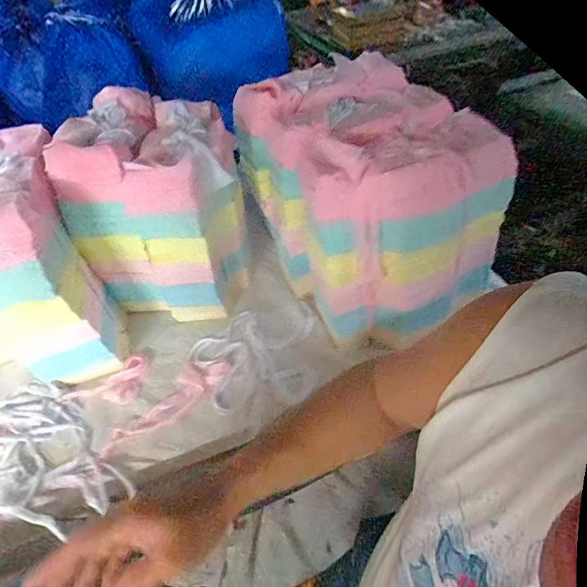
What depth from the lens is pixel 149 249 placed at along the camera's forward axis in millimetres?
667

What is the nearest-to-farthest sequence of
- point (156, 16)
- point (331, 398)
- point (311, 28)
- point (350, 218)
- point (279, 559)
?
point (350, 218) < point (331, 398) < point (311, 28) < point (156, 16) < point (279, 559)

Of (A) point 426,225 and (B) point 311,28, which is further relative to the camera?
(B) point 311,28

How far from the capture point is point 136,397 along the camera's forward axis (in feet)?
2.21

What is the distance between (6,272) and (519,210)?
2.466 ft

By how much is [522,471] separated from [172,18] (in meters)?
1.24

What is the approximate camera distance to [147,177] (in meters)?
0.58

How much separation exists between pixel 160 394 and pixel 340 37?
659mm

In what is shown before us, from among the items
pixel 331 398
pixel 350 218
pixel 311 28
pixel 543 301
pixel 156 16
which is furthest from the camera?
pixel 156 16

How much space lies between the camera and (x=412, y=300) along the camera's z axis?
2.048ft

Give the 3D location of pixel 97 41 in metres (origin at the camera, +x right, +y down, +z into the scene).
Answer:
(-0.509, -0.656, 1.030)

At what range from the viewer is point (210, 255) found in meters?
0.69

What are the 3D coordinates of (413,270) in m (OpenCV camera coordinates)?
(0.183, -0.035, 0.601)

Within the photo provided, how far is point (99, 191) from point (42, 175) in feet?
0.28

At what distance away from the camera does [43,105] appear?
1.09 meters

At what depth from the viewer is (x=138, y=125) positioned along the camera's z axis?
734 millimetres

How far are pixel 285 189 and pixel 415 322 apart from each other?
1.018ft

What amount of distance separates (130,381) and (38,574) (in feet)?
1.22

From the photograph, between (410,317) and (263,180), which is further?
(263,180)

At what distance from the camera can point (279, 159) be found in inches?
25.07

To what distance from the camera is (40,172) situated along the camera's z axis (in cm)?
59.6

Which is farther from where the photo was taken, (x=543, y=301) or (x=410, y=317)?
(x=410, y=317)

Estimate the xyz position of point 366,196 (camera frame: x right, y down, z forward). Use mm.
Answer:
(95, -127, 518)
